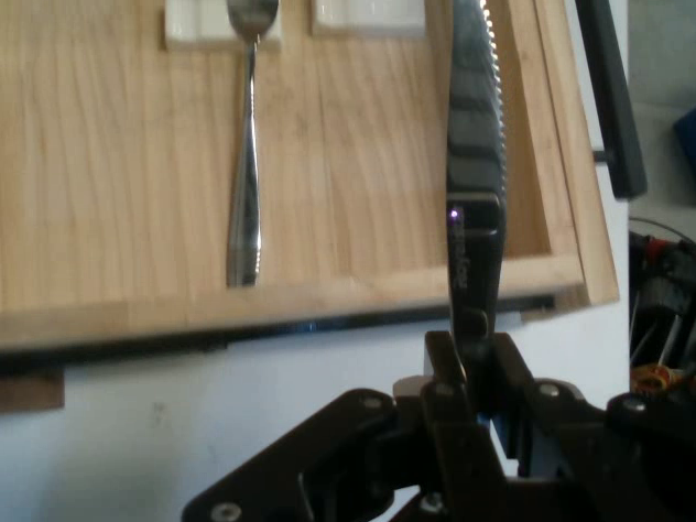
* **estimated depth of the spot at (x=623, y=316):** 18.1 inches
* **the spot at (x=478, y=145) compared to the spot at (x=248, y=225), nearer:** the spot at (x=478, y=145)
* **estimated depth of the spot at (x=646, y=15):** 48.0 inches
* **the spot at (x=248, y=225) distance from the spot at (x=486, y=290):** 10.6 inches
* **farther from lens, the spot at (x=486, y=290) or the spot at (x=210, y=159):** the spot at (x=210, y=159)
